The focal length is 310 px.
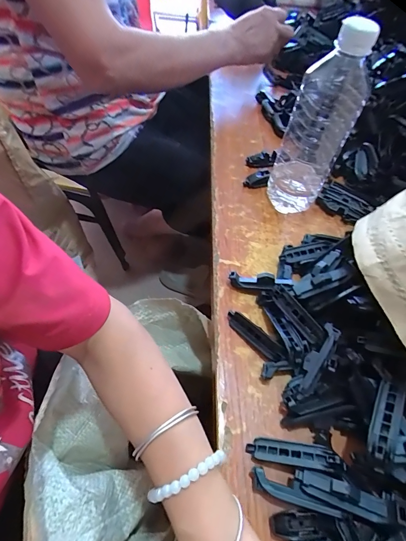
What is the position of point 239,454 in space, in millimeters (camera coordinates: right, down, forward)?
(31, 160, 269)

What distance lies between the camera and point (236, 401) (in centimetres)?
29.4

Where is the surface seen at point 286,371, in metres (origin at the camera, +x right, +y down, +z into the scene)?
(0.082, 0.100, 0.306)

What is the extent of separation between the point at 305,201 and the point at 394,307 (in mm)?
228

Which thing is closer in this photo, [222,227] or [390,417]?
[390,417]

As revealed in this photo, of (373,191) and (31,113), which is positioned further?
(31,113)

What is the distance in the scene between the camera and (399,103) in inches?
18.14

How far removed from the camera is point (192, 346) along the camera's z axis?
455mm

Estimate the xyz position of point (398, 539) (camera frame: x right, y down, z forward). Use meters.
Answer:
(0.137, 0.189, 0.218)

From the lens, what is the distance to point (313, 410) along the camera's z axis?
278 millimetres

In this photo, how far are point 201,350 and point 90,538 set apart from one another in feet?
0.786

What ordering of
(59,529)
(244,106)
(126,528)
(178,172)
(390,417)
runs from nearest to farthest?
(390,417) < (59,529) < (126,528) < (244,106) < (178,172)

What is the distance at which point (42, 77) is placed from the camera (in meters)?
0.549

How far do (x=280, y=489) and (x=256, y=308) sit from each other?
167mm

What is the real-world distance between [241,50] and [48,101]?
1.204ft

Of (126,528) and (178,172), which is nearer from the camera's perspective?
(126,528)

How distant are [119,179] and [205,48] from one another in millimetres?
301

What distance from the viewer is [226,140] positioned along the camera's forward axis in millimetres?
524

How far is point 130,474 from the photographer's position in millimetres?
357

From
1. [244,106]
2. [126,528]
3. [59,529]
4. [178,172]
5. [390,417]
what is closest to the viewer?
[390,417]

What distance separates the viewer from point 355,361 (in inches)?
10.26

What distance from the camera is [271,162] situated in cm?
47.8

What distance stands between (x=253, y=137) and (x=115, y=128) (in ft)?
0.944
